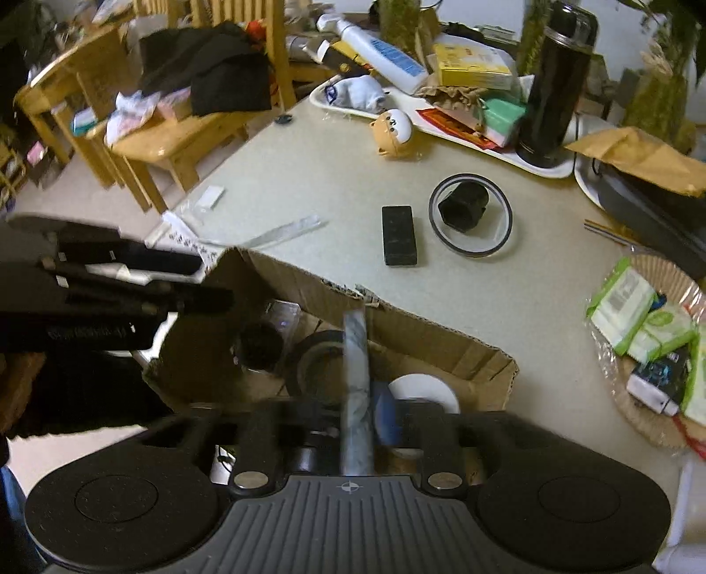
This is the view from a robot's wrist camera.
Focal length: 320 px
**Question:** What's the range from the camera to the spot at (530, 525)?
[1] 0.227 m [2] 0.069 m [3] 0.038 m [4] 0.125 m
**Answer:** 3

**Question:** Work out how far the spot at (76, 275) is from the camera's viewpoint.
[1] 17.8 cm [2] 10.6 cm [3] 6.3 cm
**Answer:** 2

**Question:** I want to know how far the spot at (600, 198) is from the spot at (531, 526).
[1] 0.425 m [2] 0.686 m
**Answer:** 1

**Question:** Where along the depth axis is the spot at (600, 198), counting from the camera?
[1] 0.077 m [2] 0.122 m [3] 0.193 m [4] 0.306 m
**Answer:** 4

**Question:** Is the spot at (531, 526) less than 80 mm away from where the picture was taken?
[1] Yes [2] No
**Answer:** 1

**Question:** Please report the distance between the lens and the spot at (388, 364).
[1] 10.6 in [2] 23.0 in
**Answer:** 1

